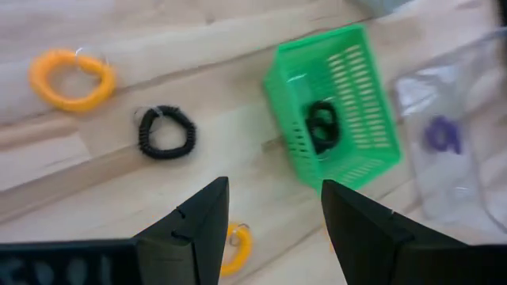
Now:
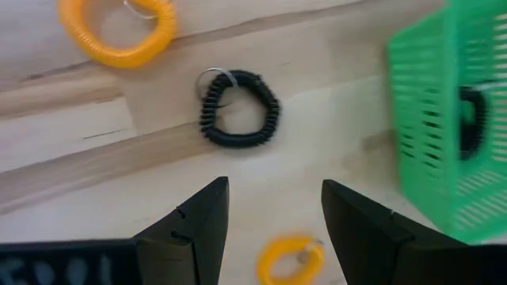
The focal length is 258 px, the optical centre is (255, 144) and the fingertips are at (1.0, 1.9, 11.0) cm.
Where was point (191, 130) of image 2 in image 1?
[133, 150]
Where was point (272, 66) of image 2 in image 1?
[186, 101]
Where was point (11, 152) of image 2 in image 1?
out of view
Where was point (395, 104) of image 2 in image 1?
[278, 117]
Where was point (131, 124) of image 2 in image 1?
[85, 151]
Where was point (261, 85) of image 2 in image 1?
[180, 113]
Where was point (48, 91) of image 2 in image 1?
[18, 133]
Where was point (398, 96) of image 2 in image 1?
[278, 112]
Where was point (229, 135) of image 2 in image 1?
[162, 151]
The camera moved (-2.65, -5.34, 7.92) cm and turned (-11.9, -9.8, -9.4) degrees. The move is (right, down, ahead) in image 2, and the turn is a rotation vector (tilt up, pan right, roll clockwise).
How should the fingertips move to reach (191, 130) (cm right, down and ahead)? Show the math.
In image 1: (133, 150)
Lens distortion: small
Corrected for the turn = (133, 150) rotated by (11.9, 9.8, 9.4) degrees = (186, 81)
Parallax in y = 81 - 130 = -49 px
Pixels from centre = 81 - 144 = -63 px
Depth = (focal length * move down - pixels from centre * move ahead) / parallax = (258 * (-5.34) - (-63) * 7.92) / (-49) = (-1377.72 - (-498.96)) / (-49) = -878.76 / (-49) = 17.9 cm
Right of the camera = (x - centre x) * depth / focal length = (191 - 255) * 17.9 / 258 = -4.4 cm
Down from the camera = (y - centre y) * depth / focal length = (130 - 144) * 17.9 / 258 = -1.0 cm
From the fingertips = (right, down, depth) - fingertips = (-4.4, -1.0, 17.9) - (1.0, 1.9, 11.0) = (-5.4, -2.9, 6.9) cm
Would the fingertips close on that exact spot? no
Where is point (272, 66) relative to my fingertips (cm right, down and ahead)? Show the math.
In image 1: (186, 101)
Lens distortion: small
Corrected for the turn = (186, 101) rotated by (11.9, 9.8, 9.4) degrees = (241, 38)
Parallax in x = 241 - 272 = -31 px
Pixels from centre = 241 - 255 = -14 px
Depth = (focal length * move right - pixels from centre * move ahead) / parallax = (258 * (-2.65) - (-14) * 7.92) / (-31) = (-683.7 - (-110.88)) / (-31) = -572.82 / (-31) = 18.5 cm
Right of the camera = (x - centre x) * depth / focal length = (272 - 255) * 18.5 / 258 = 1.2 cm
Down from the camera = (y - centre y) * depth / focal length = (66 - 144) * 18.5 / 258 = -5.6 cm
From the fingertips = (right, down, depth) - fingertips = (1.2, -5.6, 18.5) - (1.0, 1.9, 11.0) = (0.2, -7.5, 7.5) cm
Would the fingertips close on that exact spot? no
